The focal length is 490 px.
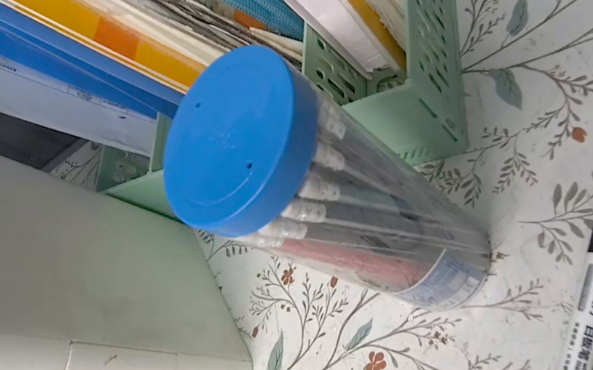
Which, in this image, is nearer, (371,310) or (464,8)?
(371,310)

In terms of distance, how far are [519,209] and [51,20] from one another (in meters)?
0.348

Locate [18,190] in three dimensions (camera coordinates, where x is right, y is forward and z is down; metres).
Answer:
(-0.197, 0.373, 0.004)

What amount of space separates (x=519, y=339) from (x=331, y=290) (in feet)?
0.474

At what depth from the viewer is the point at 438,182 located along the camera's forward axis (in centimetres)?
34.9

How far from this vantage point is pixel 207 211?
0.175 meters

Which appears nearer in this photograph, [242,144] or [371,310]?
[242,144]

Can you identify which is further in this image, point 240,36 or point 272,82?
point 240,36

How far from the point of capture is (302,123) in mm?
164

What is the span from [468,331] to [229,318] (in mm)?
212

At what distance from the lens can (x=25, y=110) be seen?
0.439 meters

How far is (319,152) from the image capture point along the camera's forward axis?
0.564 feet

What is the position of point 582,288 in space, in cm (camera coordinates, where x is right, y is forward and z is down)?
(15.8, 25.4, 5.4)

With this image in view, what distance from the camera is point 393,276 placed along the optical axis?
9.51 inches

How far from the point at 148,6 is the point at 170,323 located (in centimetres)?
20.7

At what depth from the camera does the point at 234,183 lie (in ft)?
0.559

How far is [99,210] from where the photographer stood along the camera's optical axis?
1.398 ft

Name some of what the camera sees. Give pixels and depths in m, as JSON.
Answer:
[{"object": "pencil tube", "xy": [242, 142], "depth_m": 0.173}, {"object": "marker", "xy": [586, 321], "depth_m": 0.247}]
